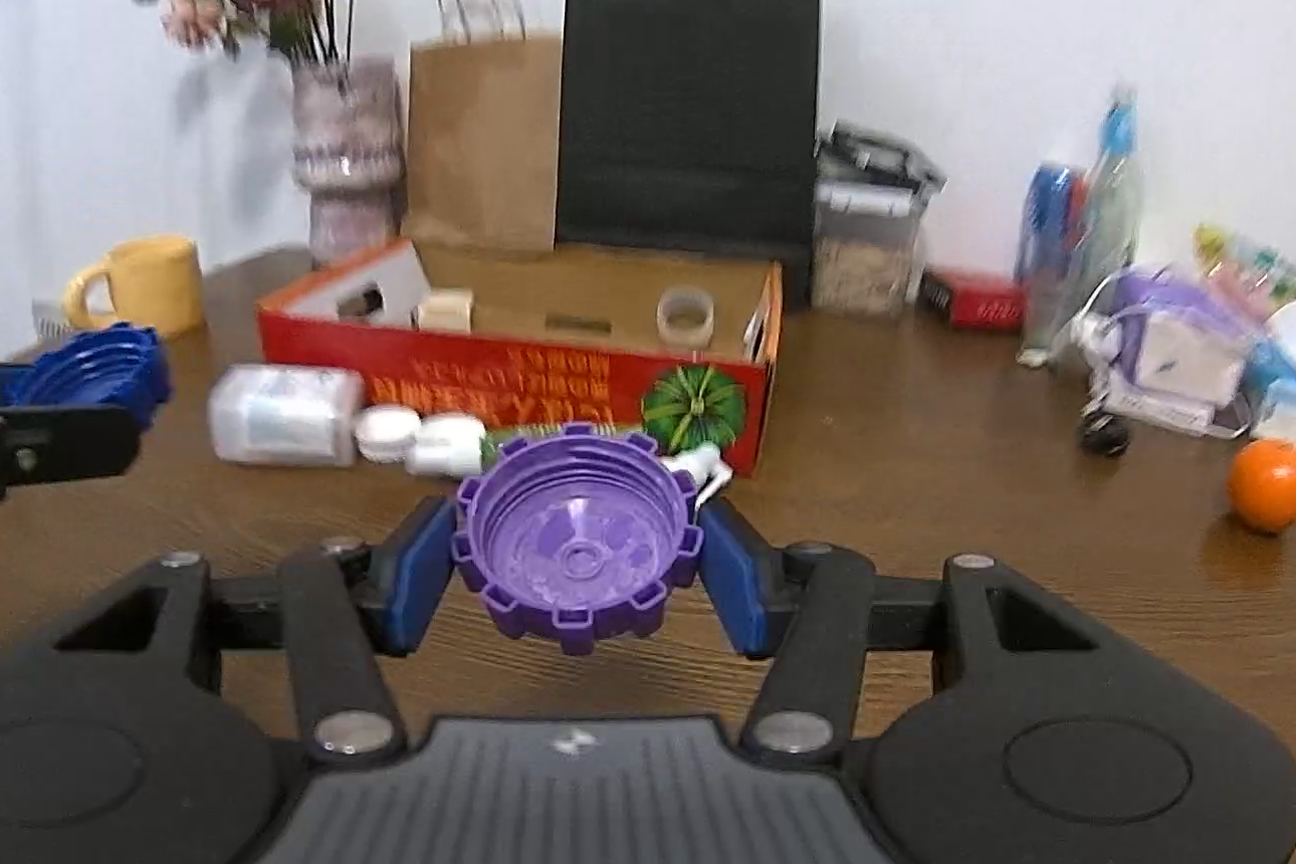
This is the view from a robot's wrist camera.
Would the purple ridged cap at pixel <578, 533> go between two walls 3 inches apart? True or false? True
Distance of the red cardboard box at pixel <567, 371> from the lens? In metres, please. Its depth is about 0.421 metres.
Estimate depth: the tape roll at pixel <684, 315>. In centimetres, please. About 62.3 centimetres.
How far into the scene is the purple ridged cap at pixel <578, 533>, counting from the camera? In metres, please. It's roughly 0.148 metres from the lens.
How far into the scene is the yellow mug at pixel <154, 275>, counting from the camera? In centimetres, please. Estimated at 60.0 centimetres.
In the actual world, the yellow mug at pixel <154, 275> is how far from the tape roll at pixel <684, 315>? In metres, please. About 0.475 metres apart.
